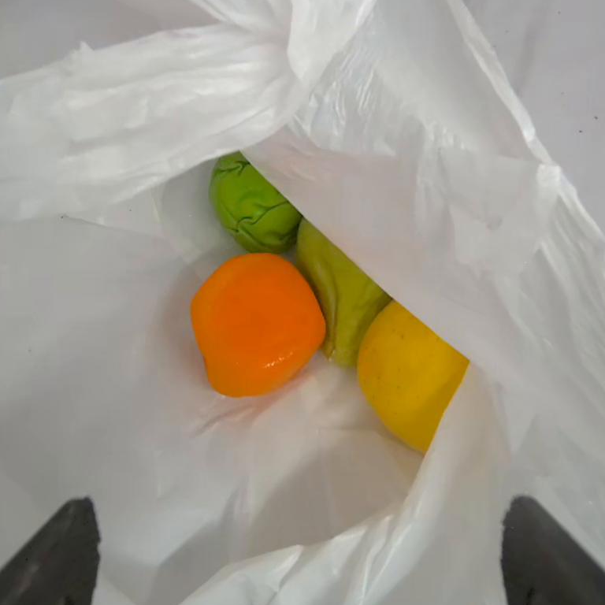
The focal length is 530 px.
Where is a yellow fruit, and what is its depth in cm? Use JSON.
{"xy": [408, 375], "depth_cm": 25.8}
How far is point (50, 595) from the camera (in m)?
0.077
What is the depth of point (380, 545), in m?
0.224
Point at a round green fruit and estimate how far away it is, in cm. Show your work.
Location: (252, 204)
Edge pixels: (213, 172), (291, 251)
Apparent span = sqrt((291 - 213)^2 + (251 - 172)^2) = 111 px
Real span: about 6.4 cm
Distance from the camera = focal length * real span / apparent span = 530 * 6.4 / 111 = 30.6 cm
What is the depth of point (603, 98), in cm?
45.0
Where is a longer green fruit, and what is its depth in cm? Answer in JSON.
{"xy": [343, 295], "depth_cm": 29.6}
